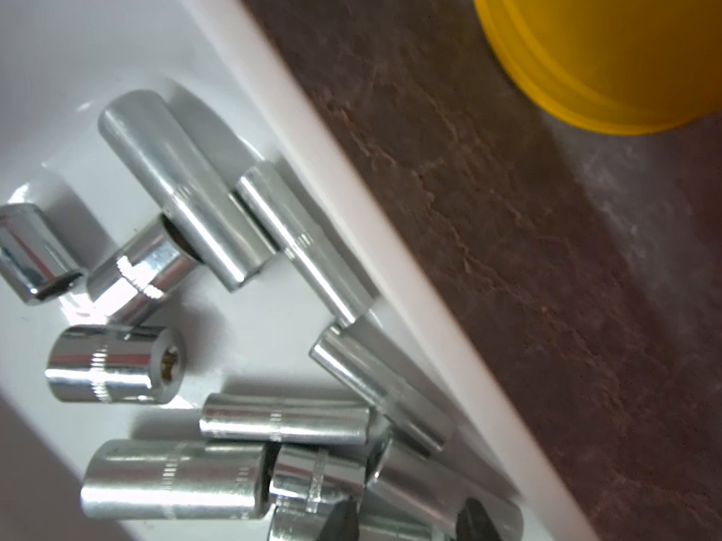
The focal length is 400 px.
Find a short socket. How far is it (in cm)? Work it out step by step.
Location: (146, 479)
Edge pixels: (84, 479), (265, 482)
Apparent size = √((265 - 84)² + (482 - 479)²) = 181 px
Real size ≈ 5.1 cm
Depth = focal length · real size / apparent size = 400 · 5.1 / 181 = 11.3 cm
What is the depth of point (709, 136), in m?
0.116
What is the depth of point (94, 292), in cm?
10.5
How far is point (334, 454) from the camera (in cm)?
11.7
